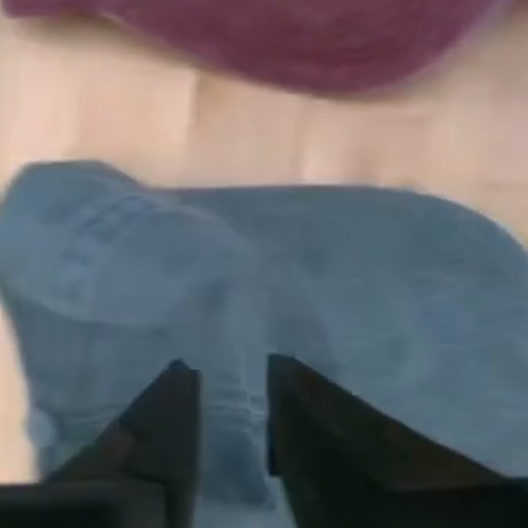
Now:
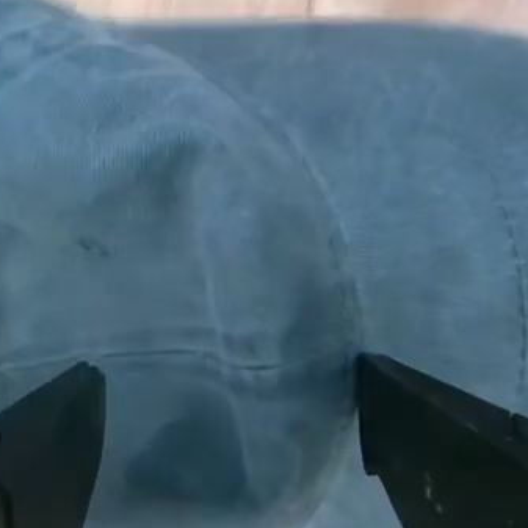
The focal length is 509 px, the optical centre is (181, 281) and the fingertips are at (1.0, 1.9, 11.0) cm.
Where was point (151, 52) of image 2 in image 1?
[199, 217]
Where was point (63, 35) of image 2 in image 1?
[142, 205]
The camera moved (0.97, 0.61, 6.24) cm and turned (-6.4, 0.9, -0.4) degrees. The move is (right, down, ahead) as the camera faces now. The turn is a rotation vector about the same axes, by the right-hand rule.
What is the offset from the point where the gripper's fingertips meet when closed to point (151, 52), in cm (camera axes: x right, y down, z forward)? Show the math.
Match in image 1: (199, 217)
Lens distortion: small
Corrected for the turn = (199, 217) rotated by (6.4, -0.9, 0.4) degrees = (192, 158)
Parallax in y = 158 − 52 = 106 px
Pixels from centre = 158 − 281 = -123 px
Depth = (focal length × move down − pixels from centre × move ahead) / parallax = (509 × 0.61 − (-123) × 6.24) / 106 = (310.49 − (-767.52)) / 106 = 1078.01 / 106 = 10.2 cm
Right of the camera = (x − centre x) × depth / focal length = (151 − 181) × 10.2 / 509 = -0.6 cm
Down from the camera = (y − centre y) × depth / focal length = (52 − 281) × 10.2 / 509 = -4.6 cm
Offset = (right, down, depth) − fingertips = (-0.6, -4.6, 10.2) − (1.0, 1.9, 11.0) = (-1.6, -6.5, -0.8) cm
Would the fingertips close on that exact spot? no
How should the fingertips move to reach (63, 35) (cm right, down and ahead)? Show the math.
Match in image 1: (142, 205)
Lens distortion: small
Corrected for the turn = (142, 205) rotated by (6.4, -0.9, 0.4) degrees = (134, 145)
Parallax in y = 145 − 35 = 110 px
Pixels from centre = 145 − 281 = -136 px
Depth = (focal length × move down − pixels from centre × move ahead) / parallax = (509 × 0.61 − (-136) × 6.24) / 110 = (310.49 − (-848.64)) / 110 = 1159.13 / 110 = 10.5 cm
Right of the camera = (x − centre x) × depth / focal length = (63 − 181) × 10.5 / 509 = -2.4 cm
Down from the camera = (y − centre y) × depth / focal length = (35 − 281) × 10.5 / 509 = -5.1 cm
Offset = (right, down, depth) − fingertips = (-2.4, -5.1, 10.5) − (1.0, 1.9, 11.0) = (-3.4, -7.0, -0.5) cm
Would the fingertips close on that exact spot? no
